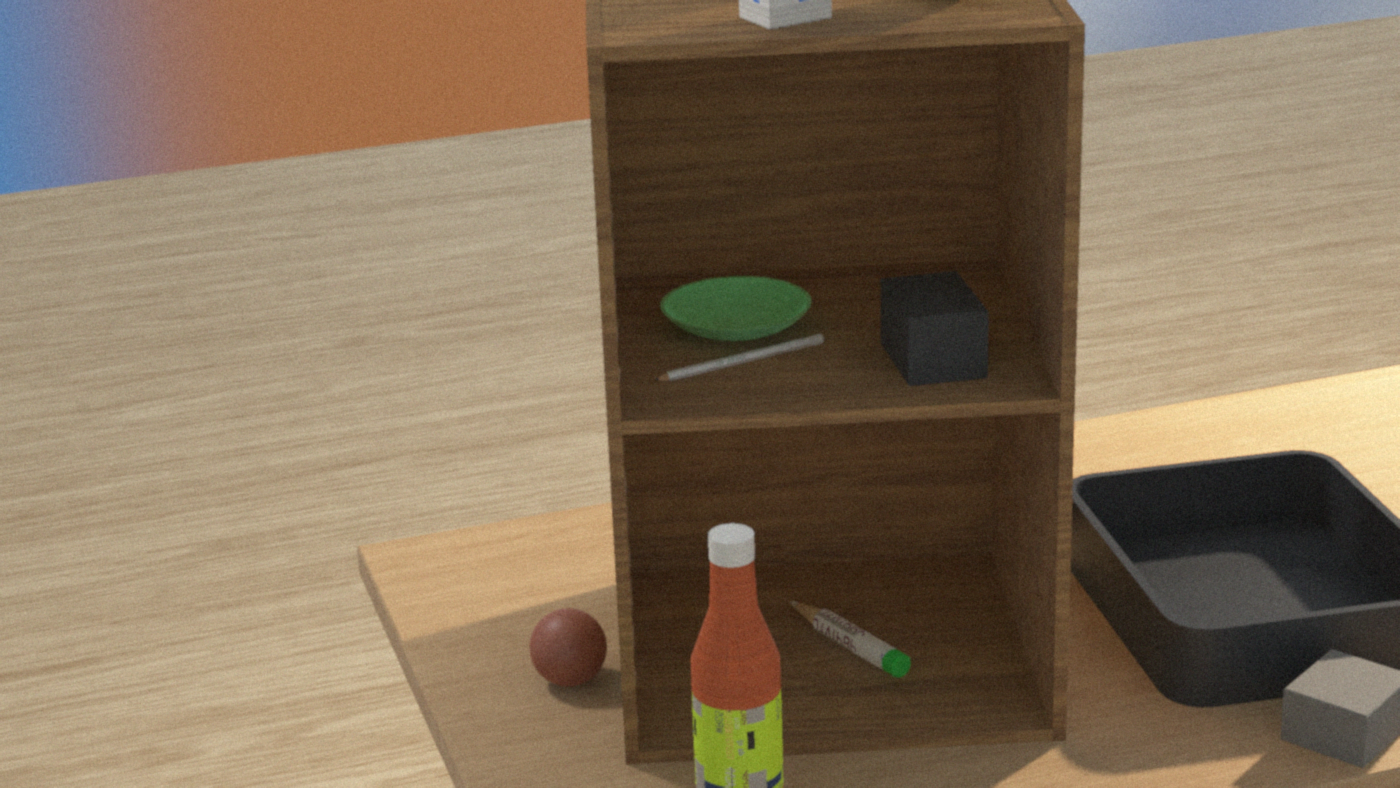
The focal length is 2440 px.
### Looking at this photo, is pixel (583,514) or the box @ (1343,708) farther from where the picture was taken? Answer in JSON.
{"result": "pixel (583,514)"}

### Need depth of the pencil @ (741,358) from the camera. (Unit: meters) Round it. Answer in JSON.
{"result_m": 1.8}

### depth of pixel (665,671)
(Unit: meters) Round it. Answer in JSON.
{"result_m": 1.9}

